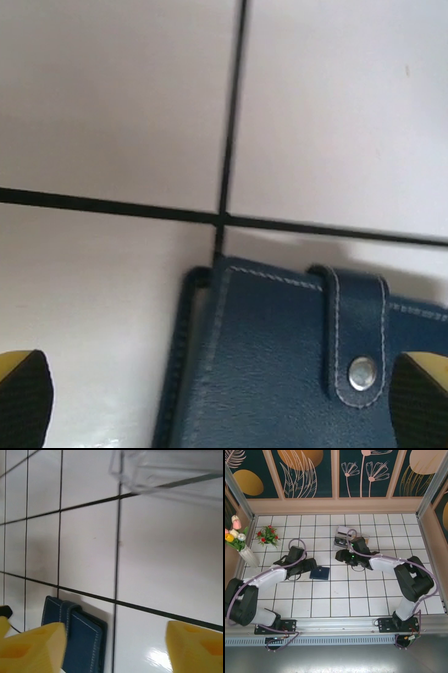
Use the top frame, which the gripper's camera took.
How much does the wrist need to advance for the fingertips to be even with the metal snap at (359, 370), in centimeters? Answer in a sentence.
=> The fingertips would draw level with the metal snap at (359, 370) after a forward move of 3.9 cm.
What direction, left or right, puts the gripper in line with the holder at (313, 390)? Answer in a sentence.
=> The holder at (313, 390) is positioned to the gripper's right.
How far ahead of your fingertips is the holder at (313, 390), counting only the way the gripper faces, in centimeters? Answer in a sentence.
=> Measured along the approach axis, the fingertips are short of the holder at (313, 390) by 3.5 cm.
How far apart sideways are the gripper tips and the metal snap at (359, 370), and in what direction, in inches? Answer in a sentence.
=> Measured left/right from the fingertips, the metal snap at (359, 370) sits 1.7 in right.
